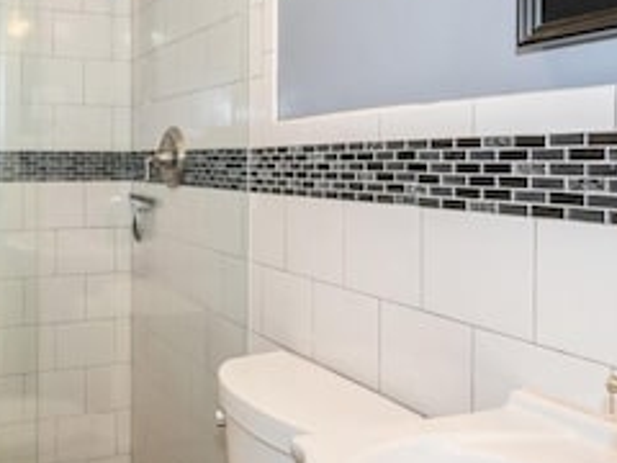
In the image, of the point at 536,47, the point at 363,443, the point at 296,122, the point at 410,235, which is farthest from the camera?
the point at 296,122

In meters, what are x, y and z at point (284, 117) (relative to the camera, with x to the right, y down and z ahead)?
(-0.07, -0.27, 1.54)

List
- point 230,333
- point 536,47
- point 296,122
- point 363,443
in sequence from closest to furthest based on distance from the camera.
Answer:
point 363,443 < point 536,47 < point 296,122 < point 230,333

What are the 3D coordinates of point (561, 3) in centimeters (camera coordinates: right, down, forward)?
(32, -30, 94)

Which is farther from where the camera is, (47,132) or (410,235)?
(47,132)

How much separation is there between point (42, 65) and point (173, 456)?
1246 mm

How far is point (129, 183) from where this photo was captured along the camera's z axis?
2.08m

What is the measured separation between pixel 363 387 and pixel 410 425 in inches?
15.2

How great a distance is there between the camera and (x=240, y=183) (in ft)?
5.61

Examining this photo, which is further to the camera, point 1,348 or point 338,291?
point 1,348

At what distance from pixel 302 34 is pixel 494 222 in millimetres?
661

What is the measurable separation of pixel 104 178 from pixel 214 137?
0.48 metres

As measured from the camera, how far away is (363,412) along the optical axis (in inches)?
45.4

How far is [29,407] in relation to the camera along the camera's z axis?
194 centimetres

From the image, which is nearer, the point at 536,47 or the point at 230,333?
the point at 536,47

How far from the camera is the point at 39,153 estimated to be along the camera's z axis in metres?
1.87

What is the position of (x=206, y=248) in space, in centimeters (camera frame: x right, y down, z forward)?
(-30, 4, 186)

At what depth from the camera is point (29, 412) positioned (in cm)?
194

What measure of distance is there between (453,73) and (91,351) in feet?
4.91

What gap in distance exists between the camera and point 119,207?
6.89ft

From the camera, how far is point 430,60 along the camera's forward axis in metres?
1.15

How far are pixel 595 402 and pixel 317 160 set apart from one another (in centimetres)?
68

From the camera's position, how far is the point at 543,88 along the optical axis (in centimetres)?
98
